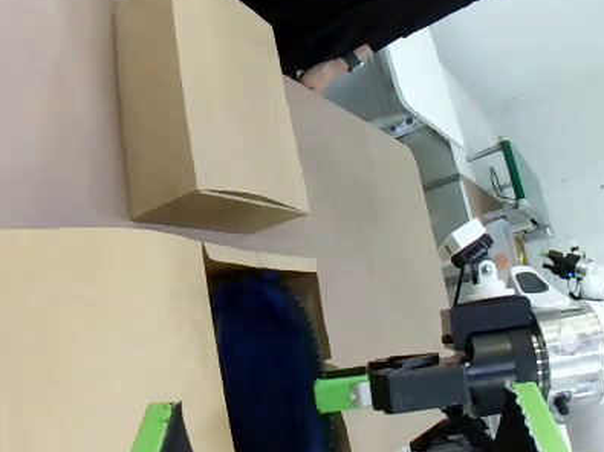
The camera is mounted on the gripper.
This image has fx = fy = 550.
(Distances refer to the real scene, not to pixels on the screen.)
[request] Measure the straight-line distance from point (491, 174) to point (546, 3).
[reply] about 41.2 inches
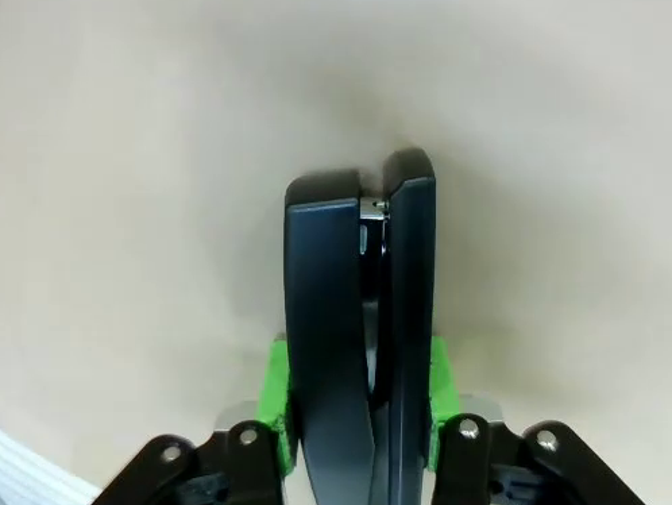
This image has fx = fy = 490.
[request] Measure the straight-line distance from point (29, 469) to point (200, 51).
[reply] about 19.8 inches
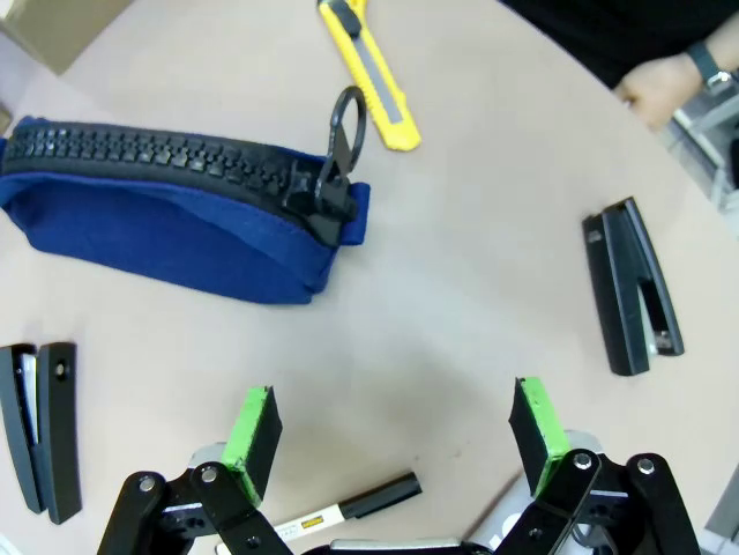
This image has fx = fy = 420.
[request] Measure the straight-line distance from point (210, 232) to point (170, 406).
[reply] about 4.5 inches
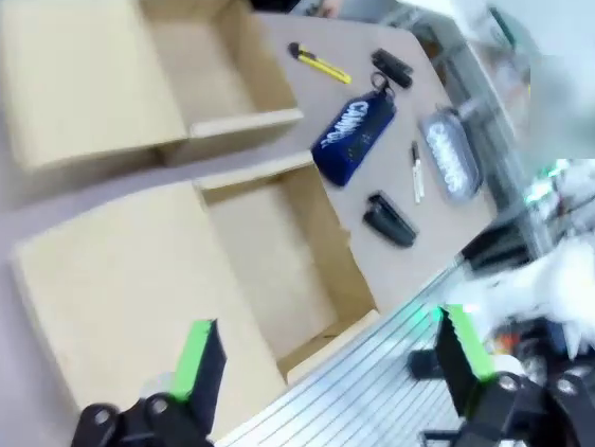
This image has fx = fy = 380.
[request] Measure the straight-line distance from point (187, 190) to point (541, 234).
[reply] about 78.0 inches
